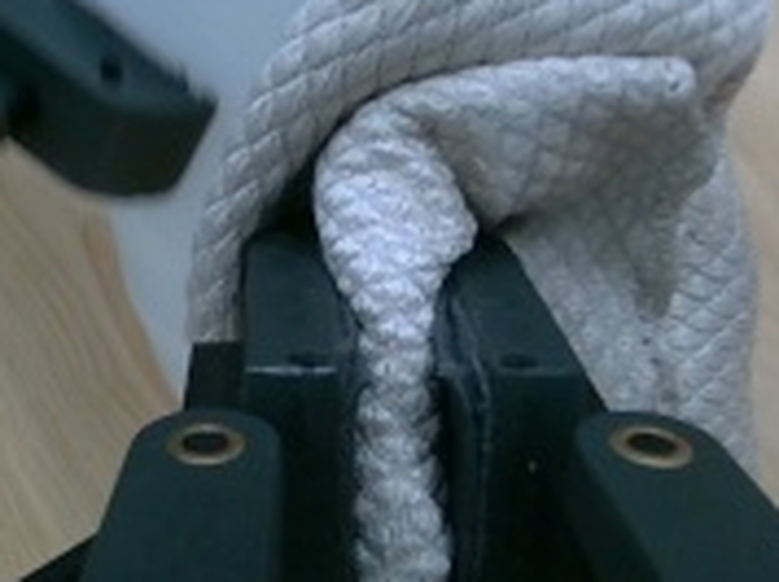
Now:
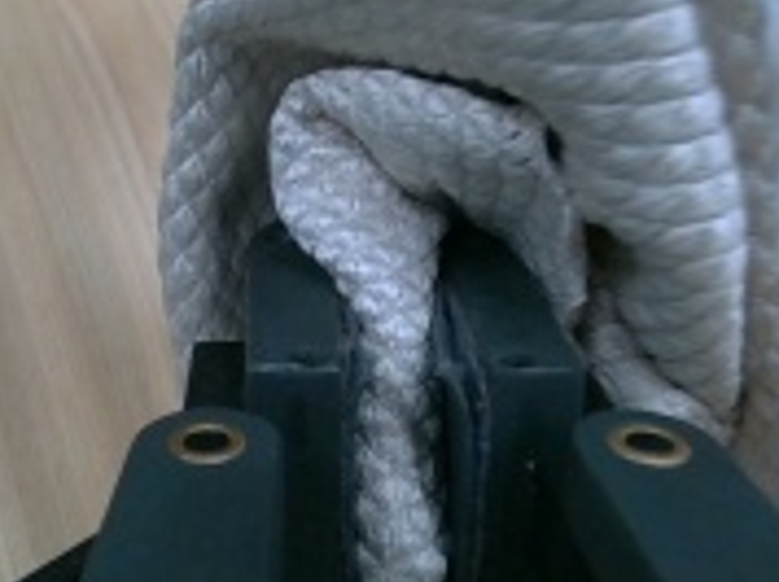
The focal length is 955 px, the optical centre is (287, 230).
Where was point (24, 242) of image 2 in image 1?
out of view
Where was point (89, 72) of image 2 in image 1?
out of view
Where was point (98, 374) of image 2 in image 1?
out of view
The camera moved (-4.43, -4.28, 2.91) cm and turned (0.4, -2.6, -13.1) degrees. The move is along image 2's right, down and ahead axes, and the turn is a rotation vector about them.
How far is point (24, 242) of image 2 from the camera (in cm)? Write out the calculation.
In image 1: out of view, so can't triangulate
Depth by eye: about 22.2 cm
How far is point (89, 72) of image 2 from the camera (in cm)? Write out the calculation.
In image 1: out of view, so can't triangulate
Depth by eye: about 26.1 cm
